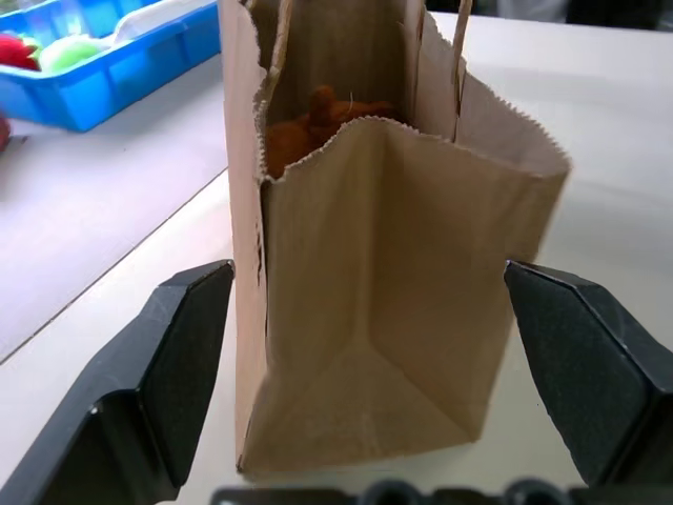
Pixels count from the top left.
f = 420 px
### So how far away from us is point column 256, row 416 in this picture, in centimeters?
13.7

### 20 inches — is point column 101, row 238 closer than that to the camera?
yep

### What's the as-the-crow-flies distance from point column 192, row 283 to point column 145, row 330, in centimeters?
1.4

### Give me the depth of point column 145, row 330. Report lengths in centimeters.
6.7

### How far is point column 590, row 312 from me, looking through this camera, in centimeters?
7.1

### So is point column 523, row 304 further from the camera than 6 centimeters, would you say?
yep

